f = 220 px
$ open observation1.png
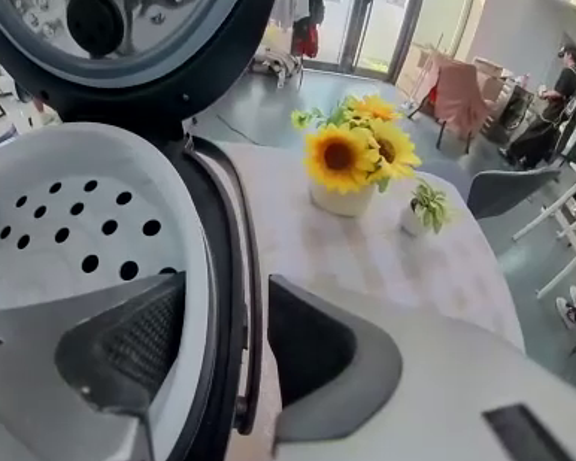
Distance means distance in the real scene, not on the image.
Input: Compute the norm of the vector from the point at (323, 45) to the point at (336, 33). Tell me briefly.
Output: Looks like 0.24 meters.
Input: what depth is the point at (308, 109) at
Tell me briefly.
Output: Somewhere near 2.04 meters.
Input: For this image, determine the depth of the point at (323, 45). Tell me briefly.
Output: The point at (323, 45) sits about 2.42 meters away.
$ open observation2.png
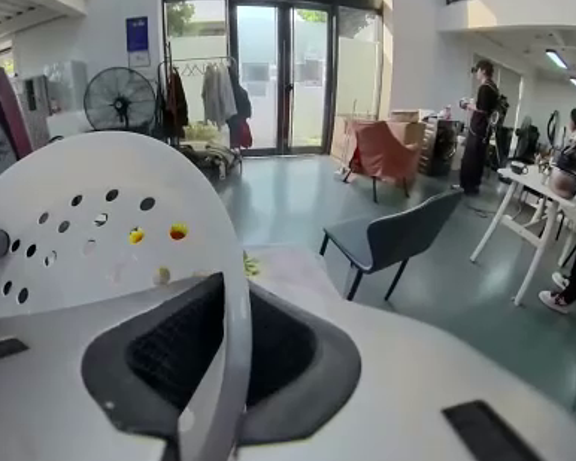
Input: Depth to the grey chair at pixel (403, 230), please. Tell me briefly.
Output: 0.86 meters, roughly.
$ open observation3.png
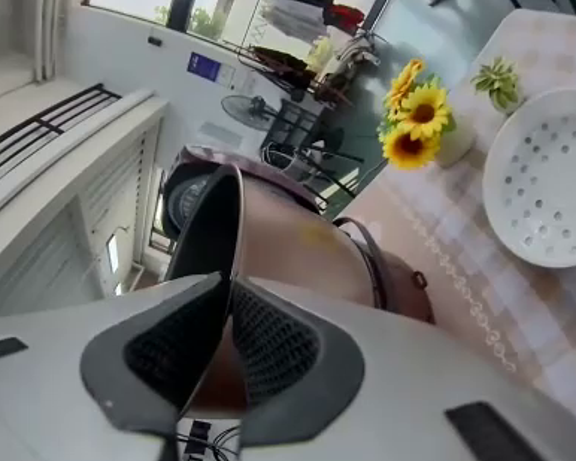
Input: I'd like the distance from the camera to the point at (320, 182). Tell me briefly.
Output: The camera is 2.51 meters from the point at (320, 182).
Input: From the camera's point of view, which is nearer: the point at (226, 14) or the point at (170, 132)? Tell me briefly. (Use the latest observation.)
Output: The point at (226, 14).
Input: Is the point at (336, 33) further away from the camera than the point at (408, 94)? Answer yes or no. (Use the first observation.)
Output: No.
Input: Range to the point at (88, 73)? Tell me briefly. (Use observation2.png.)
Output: Looks like 1.68 meters.
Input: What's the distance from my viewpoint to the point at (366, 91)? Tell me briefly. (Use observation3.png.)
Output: Maybe 2.15 meters.
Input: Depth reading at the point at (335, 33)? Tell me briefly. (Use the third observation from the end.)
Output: It's 2.30 meters away.
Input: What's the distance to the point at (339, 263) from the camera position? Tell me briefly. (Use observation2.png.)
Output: Around 1.71 meters.
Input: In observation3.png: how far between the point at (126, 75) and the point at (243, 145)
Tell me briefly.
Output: Approximately 2.20 meters.
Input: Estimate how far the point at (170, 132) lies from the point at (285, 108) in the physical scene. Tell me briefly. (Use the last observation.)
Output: Best guess: 1.92 meters.
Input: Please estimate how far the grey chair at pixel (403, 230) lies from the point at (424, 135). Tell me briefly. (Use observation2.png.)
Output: 2.69 meters
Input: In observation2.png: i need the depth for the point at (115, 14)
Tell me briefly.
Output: Around 1.38 meters.
